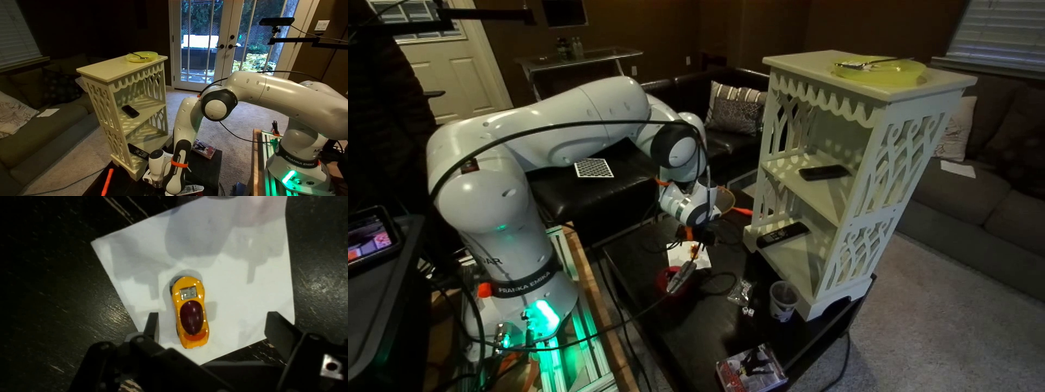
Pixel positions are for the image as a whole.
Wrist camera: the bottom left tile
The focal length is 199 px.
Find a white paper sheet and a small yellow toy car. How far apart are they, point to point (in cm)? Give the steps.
White paper sheet: at (244, 278), depth ≈ 19.8 cm
Small yellow toy car: at (191, 313), depth ≈ 18.3 cm
Offset across the image ≈ 6.4 cm
Depth offset = 19.8 − 18.3 = 1.5 cm
Total distance = √(offset across the image² + depth offset²) = √(6.4² + 1.5²) = 6.6 cm
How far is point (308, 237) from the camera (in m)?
0.194
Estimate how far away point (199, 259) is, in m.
0.182
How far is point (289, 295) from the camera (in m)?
0.217
